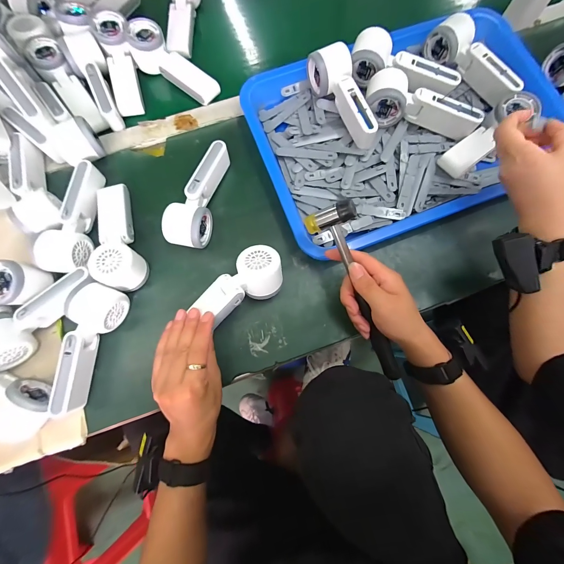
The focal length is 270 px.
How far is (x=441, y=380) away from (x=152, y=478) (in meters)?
0.378

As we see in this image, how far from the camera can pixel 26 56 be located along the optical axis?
0.435m

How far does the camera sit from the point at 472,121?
0.389 m

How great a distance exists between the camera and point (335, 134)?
434 mm

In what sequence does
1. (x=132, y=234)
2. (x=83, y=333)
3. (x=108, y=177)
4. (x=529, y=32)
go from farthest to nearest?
(x=529, y=32), (x=108, y=177), (x=132, y=234), (x=83, y=333)

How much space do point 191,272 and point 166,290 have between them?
0.044 m

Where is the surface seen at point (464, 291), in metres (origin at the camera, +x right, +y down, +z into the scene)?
(0.258, 0.013, 0.386)

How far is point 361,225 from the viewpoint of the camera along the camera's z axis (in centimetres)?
40.1

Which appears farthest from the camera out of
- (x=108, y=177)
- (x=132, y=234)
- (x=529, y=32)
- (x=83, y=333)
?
(x=529, y=32)

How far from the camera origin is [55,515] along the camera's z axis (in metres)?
0.627

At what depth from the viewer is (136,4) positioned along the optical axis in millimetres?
528

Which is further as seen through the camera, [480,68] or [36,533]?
[36,533]

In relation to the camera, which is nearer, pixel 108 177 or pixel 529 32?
pixel 108 177

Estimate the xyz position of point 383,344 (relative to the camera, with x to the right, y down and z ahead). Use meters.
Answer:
(0.134, 0.083, 0.360)

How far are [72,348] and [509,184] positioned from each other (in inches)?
22.60

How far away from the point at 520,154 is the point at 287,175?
28.4cm

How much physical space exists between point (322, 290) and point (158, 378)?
24.2cm

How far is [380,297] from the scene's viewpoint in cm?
31.0

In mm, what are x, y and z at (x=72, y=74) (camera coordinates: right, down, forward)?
(-355, -352, 461)

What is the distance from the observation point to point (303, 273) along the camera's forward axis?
405 millimetres

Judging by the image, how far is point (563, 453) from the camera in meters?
0.434

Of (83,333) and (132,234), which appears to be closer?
(83,333)

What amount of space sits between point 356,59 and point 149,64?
1.147 feet
